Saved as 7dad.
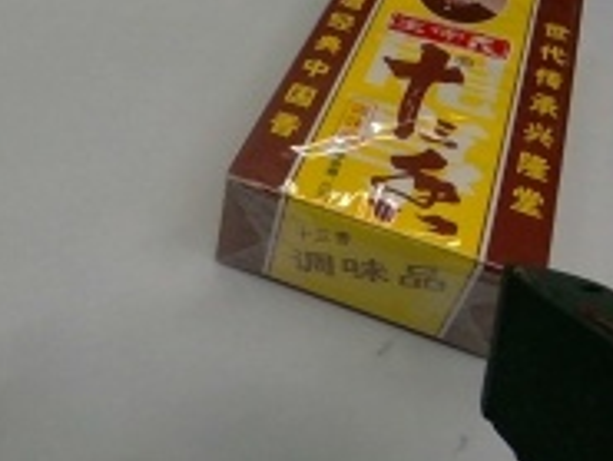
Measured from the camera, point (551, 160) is 15.7 cm away.
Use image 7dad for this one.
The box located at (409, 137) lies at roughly 15.4 cm from the camera.
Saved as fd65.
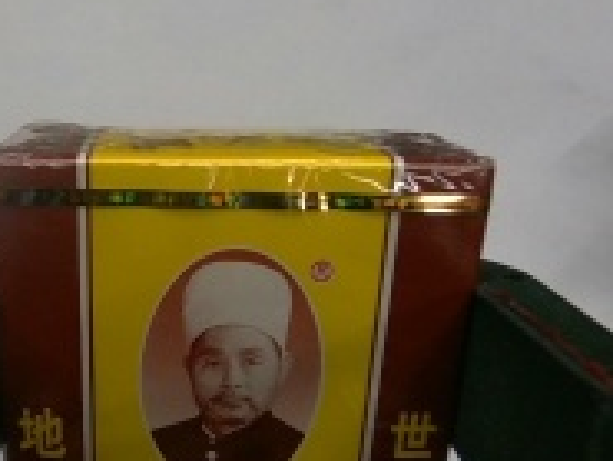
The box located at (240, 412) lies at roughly 8.6 cm from the camera.
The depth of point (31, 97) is 29.5 cm.
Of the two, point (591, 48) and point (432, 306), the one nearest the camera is point (432, 306).
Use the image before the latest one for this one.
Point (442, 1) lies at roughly 19.5 cm from the camera.
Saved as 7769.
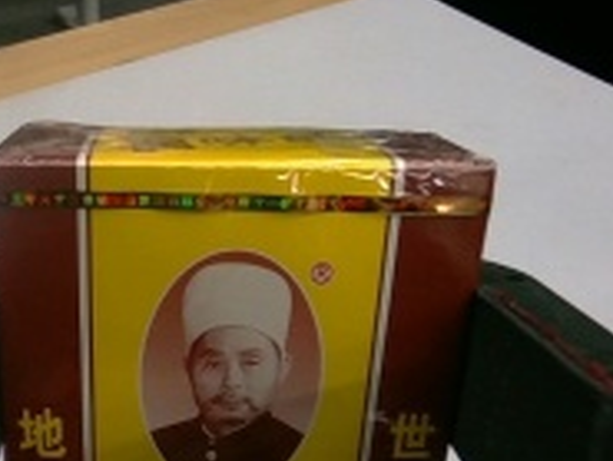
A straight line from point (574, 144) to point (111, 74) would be 28.2 cm long.
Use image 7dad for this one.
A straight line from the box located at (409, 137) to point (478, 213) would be 2.2 cm long.
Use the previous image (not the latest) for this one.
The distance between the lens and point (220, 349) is 8.3 cm.
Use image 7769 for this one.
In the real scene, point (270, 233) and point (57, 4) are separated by 197.1 cm, point to point.
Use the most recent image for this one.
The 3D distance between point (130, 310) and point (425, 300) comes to 3.4 cm.
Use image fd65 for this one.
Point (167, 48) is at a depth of 33.0 cm.
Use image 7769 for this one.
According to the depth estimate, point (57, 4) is 184.2 cm from the camera.
